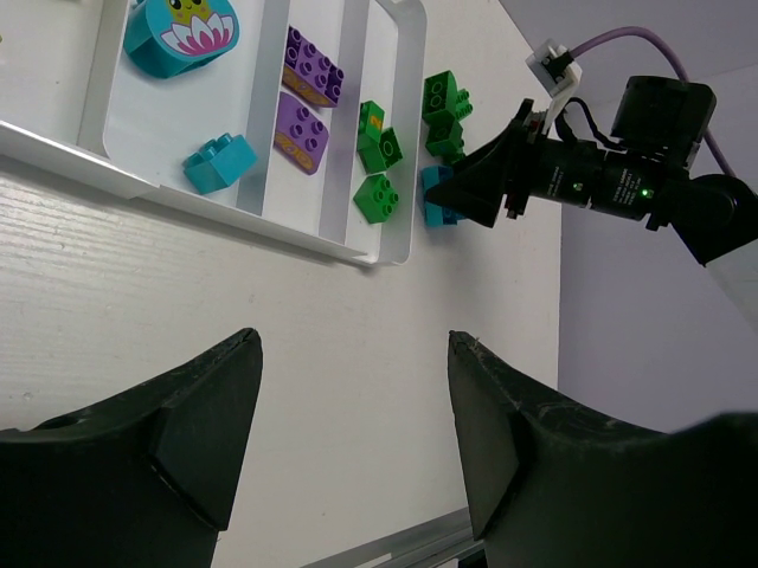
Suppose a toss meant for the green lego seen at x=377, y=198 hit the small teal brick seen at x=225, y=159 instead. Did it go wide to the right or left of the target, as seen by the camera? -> left
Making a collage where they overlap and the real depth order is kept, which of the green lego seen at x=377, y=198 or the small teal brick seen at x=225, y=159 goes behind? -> the green lego
